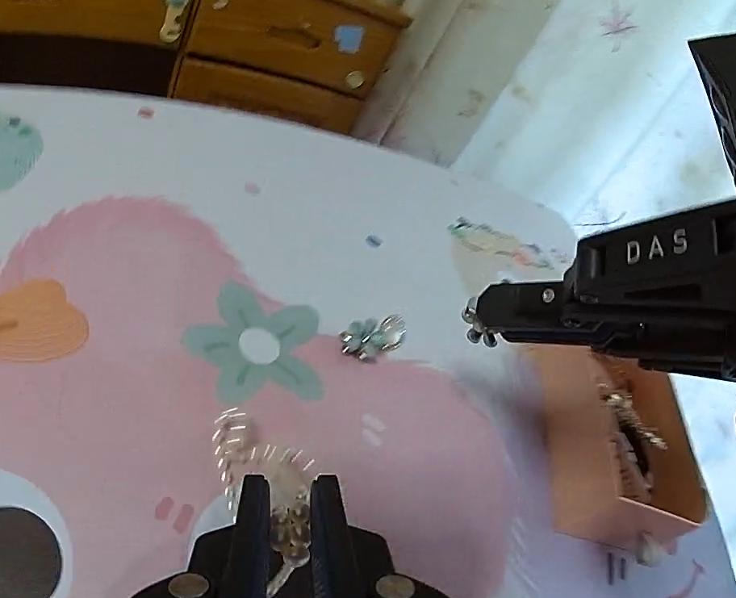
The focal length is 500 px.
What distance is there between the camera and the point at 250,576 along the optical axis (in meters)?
0.068

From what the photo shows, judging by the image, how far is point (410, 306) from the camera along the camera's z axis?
321mm

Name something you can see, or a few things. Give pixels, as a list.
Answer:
- pearl necklace (274, 489)

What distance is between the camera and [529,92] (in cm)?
54.9

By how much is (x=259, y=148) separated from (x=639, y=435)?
35.0 centimetres

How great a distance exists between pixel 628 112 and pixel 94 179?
578 millimetres

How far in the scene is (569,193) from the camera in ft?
1.982

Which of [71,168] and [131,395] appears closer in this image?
[131,395]

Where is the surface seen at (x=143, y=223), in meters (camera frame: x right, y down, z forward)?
(-0.126, -0.046, 0.261)

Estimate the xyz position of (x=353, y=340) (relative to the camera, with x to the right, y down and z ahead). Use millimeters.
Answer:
(-8, 23, 267)

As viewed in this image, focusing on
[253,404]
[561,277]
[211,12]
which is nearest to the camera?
[253,404]

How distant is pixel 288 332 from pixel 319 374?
0.028m

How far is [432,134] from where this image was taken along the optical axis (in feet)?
2.356

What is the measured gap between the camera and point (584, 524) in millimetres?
247

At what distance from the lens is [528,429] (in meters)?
0.299

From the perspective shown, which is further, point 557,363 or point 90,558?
point 557,363

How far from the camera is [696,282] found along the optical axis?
0.110 m

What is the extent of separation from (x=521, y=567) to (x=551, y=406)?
118mm
